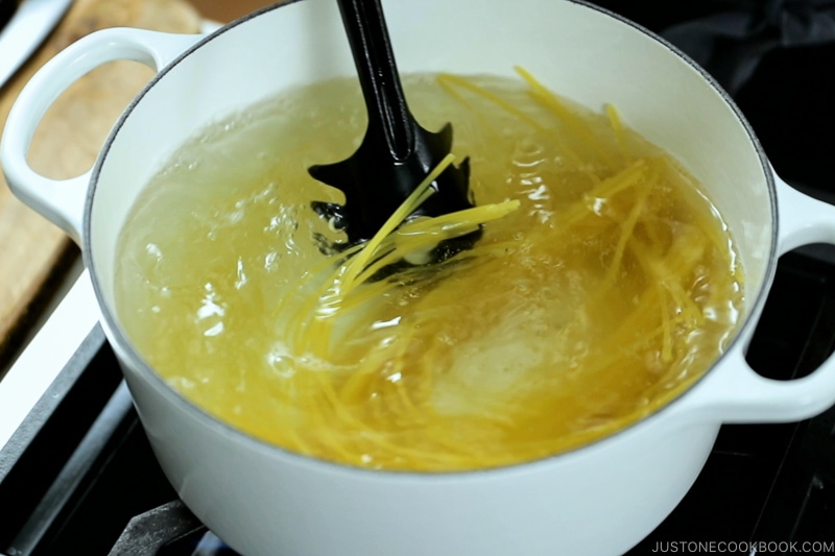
please estimate depth for the pasta in water -> approx. 527 mm
How much distance separates the camera from the surface at 710,97? -> approx. 548 mm
What's the distance to the surface at 306,138 from the camera position? -> approx. 610 mm
